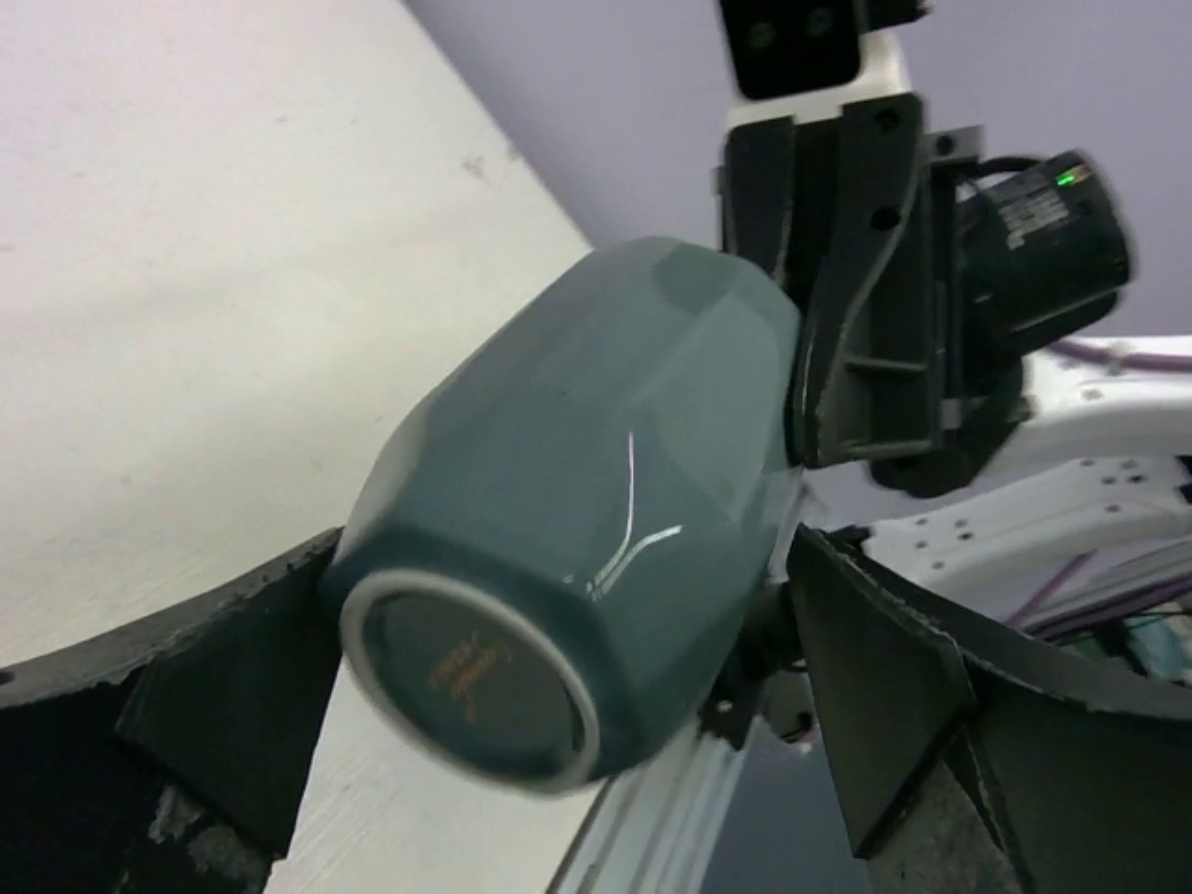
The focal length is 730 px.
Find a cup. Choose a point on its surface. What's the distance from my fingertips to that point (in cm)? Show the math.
Where the fingertips would meet: at (567, 573), depth ≈ 14.8 cm
Cup: at (596, 503), depth ≈ 10.5 cm
Forward = object depth − fingertip depth = 10.5 − 14.8 = -4.3 cm
Right of the fingertips ≈ 0.7 cm
Down from the fingertips ≈ -1.7 cm
Total distance = √(forward² + right² + down²) = √((-4.3)² + 0.7² + (-1.7)²) = 4.7 cm
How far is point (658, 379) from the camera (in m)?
0.12
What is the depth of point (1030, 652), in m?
0.08
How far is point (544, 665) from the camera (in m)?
0.10
